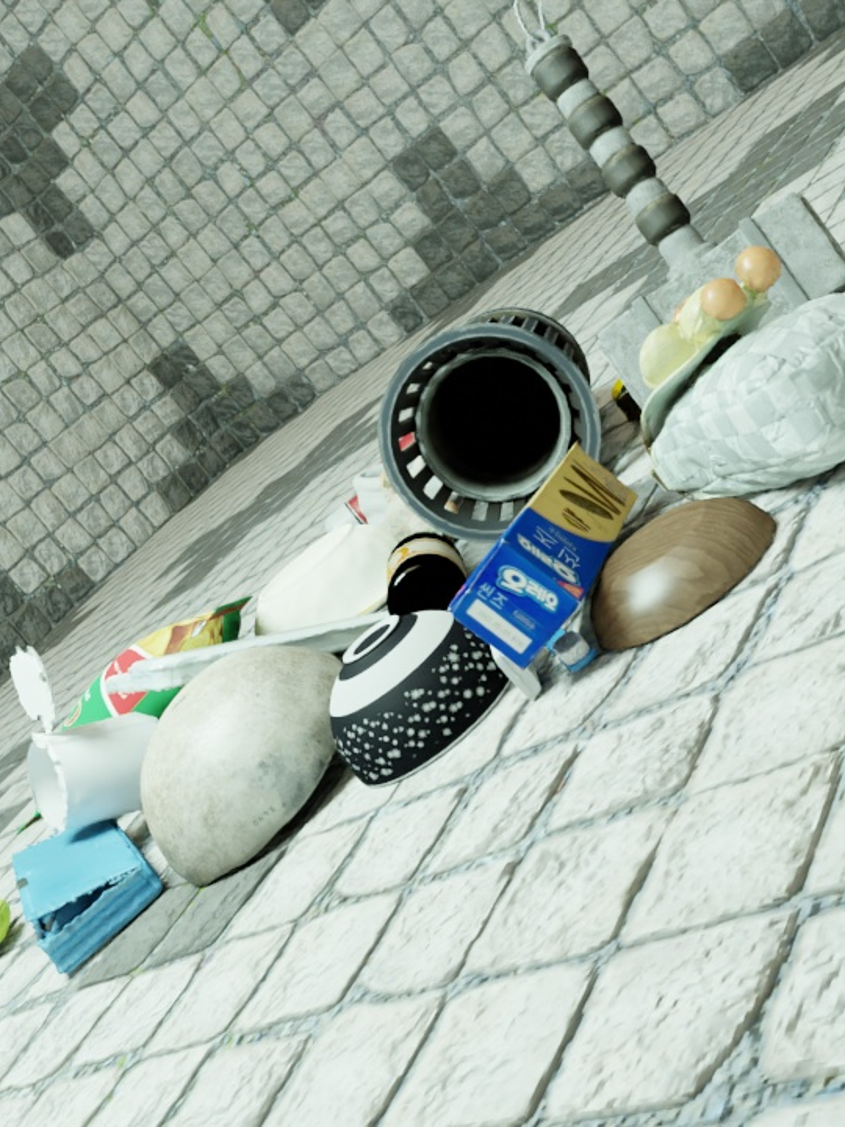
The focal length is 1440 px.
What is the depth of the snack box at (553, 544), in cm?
84.6
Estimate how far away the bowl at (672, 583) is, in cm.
78.5
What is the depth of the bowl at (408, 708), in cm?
86.8
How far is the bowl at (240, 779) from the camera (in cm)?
94.7
